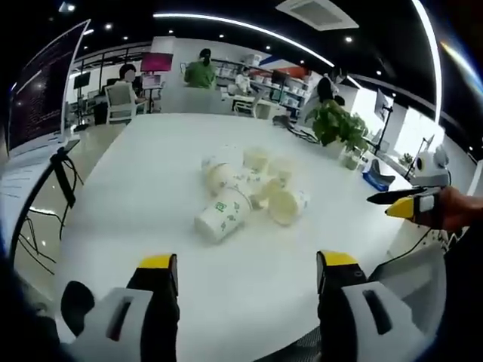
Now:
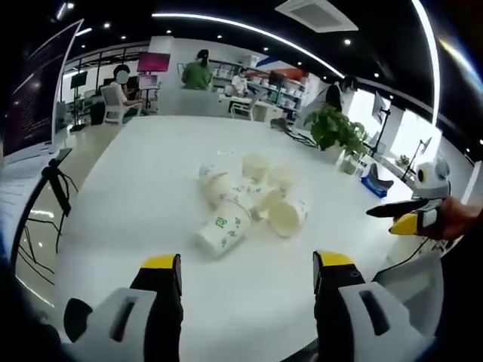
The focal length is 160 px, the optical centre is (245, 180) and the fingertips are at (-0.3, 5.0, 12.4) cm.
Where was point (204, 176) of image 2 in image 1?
[205, 166]
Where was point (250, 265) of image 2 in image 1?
[250, 251]
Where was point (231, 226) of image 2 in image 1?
[230, 211]
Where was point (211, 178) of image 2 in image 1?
[212, 168]
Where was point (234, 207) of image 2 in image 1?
[234, 193]
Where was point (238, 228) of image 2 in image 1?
[238, 213]
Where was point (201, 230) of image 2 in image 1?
[201, 214]
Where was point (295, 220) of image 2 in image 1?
[294, 208]
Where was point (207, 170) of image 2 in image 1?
[209, 161]
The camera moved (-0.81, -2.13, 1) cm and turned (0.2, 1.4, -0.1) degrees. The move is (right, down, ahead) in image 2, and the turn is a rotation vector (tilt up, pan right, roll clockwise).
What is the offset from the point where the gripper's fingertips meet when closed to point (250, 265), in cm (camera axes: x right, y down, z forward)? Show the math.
In image 1: (250, 251)
Lens distortion: too large to triangulate
Depth by eye ≈ 24.4 cm
Right of the camera ≈ 0.9 cm
Down from the camera ≈ 14.5 cm
From the fingertips = (right, down, depth) - fingertips = (0.9, 14.5, 24.4) - (-0.3, 5.0, 12.4) = (1.2, 9.5, 12.0) cm
Would closing now pinch that exact spot? no
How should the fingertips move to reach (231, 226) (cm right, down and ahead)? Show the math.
In image 1: (230, 211)
Lens distortion: too large to triangulate
Depth by eye ≈ 23.9 cm
Right of the camera ≈ -2.3 cm
Down from the camera ≈ 7.1 cm
From the fingertips = (right, down, depth) - fingertips = (-2.3, 7.1, 23.9) - (-0.3, 5.0, 12.4) = (-2.0, 2.1, 11.5) cm
Would closing now pinch that exact spot? no
